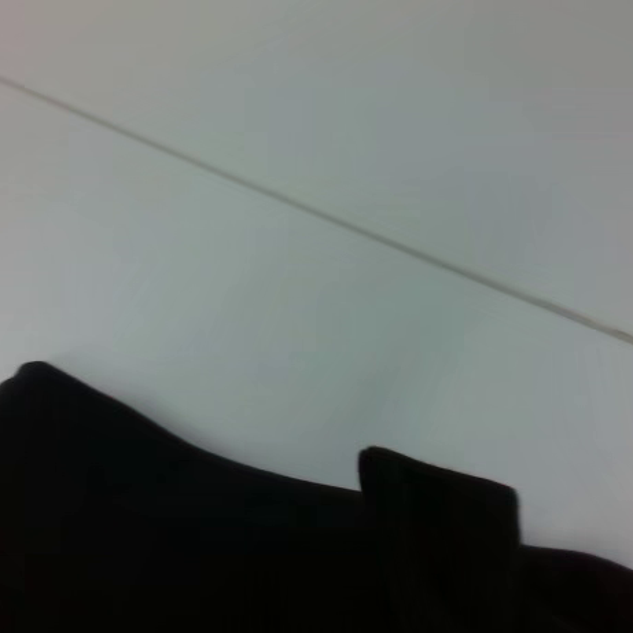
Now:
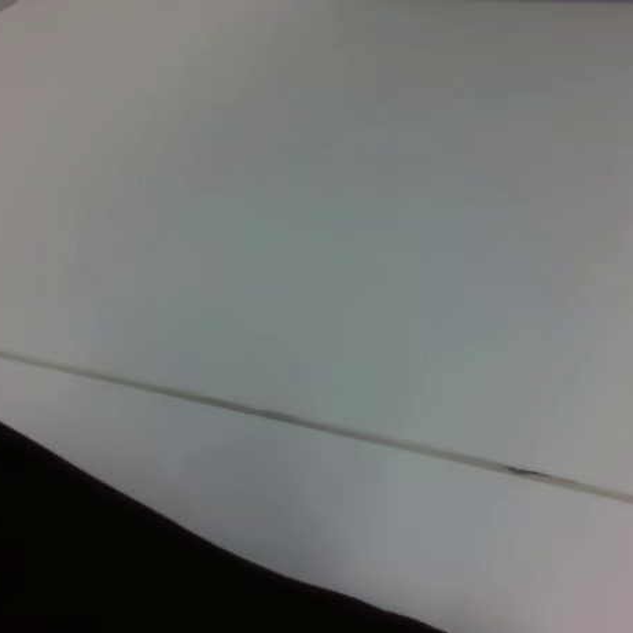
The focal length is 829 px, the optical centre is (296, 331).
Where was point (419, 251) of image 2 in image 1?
out of view
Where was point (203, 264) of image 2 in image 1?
[524, 134]
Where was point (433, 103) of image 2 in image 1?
out of view
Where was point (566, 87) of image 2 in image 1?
out of view
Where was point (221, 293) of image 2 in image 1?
[548, 173]
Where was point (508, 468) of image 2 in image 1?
out of view
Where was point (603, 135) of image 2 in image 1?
out of view
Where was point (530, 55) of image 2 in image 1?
out of view
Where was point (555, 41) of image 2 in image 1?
out of view
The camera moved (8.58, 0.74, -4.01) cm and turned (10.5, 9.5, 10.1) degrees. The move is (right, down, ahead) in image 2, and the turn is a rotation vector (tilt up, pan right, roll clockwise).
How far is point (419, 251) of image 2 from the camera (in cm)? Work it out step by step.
In image 1: out of view, so can't triangulate
Depth by eye: about 47.2 cm
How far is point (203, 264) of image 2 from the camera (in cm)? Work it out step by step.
In image 1: (524, 134)
Lens distortion: small
Corrected for the turn = (524, 134) rotated by (-10.5, -9.5, -10.1) degrees = (355, 269)
Parallax in x = 355 - 203 = 152 px
Pixels from centre = 355 - 296 = 59 px
Depth = (focal length * move right - pixels from centre * move ahead) / parallax = (829 * 8.58 - 59 * (-4.01)) / 152 = (7112.82 - (-236.59)) / 152 = 7349.41 / 152 = 48.4 cm
